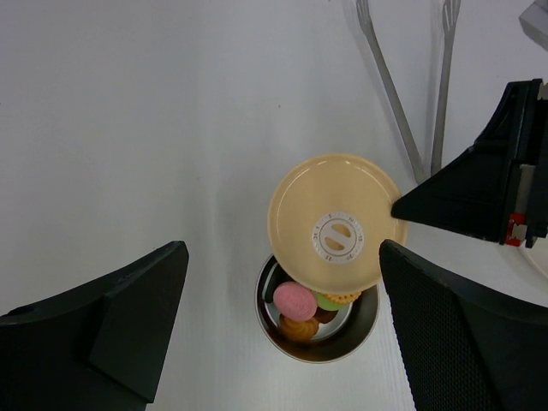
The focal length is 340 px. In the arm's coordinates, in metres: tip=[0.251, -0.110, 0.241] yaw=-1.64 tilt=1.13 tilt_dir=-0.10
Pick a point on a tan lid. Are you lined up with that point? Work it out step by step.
Tan lid: pixel (330, 218)
Where the gripper would land, going straight down: (269, 273)
Error right in the image ≈ 0.047 m
Error up in the image ≈ 0.040 m
Image right, in the arm's axes = (cos(yaw), sin(yaw)) = (cos(-1.64), sin(-1.64)) = (-0.069, -0.998)
Image up, in the arm's axes = (-sin(yaw), cos(yaw)) = (0.998, -0.069)
Move = error right * image right + error up * image up = 0.047 * (-0.069, -0.998) + 0.040 * (0.998, -0.069) = (0.037, -0.050) m
Goal = tip + move = (0.251, -0.110) + (0.037, -0.050) = (0.288, -0.160) m
Distance to move = sqrt(0.037^2 + (-0.050)^2) = 0.062 m
Lined up (within 0.02 m)? 0.062 >= 0.02, so no
